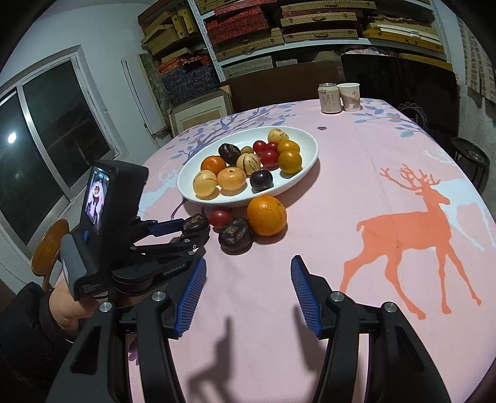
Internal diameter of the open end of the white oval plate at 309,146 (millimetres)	248 millimeters
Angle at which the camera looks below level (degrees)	38°
